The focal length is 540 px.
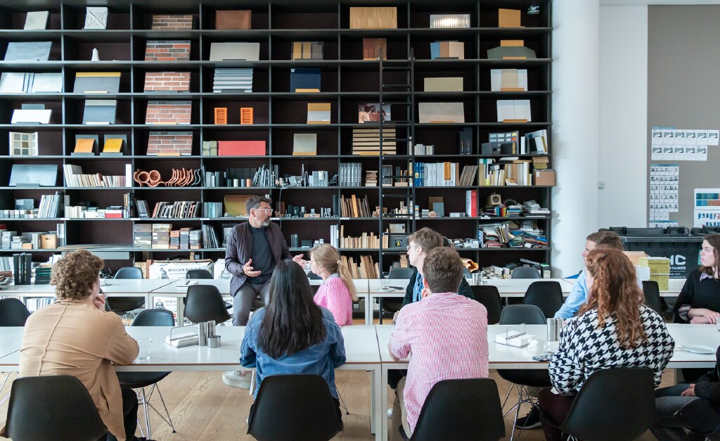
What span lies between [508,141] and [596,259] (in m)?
4.84

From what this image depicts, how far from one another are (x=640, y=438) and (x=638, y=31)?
601 cm

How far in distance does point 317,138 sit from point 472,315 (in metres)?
5.44

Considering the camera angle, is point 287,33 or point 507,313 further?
point 287,33

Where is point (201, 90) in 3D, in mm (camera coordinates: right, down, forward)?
(-2057, -1687, 6957)

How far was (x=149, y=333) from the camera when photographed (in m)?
3.30

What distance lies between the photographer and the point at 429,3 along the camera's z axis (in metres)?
7.11

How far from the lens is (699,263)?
6.69m

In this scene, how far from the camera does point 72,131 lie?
7.29m

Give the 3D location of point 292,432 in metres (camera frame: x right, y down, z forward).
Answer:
(-0.29, 0.91, 2.30)

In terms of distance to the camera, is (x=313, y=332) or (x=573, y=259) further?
(x=573, y=259)

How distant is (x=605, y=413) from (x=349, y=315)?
1688 millimetres

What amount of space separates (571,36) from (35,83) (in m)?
6.98

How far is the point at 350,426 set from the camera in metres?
3.61

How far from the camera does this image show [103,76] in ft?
23.4

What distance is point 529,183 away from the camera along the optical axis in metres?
7.04

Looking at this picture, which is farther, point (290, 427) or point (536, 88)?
point (536, 88)

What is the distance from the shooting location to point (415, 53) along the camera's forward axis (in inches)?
291

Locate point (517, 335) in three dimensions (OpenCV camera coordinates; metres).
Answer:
(0.93, 0.67, 3.16)

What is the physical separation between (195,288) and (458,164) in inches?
155

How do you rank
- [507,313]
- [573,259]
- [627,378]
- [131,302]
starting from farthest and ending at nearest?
[573,259] → [131,302] → [507,313] → [627,378]

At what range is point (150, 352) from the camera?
288cm

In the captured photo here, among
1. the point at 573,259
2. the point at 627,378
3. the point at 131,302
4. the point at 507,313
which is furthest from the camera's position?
the point at 573,259
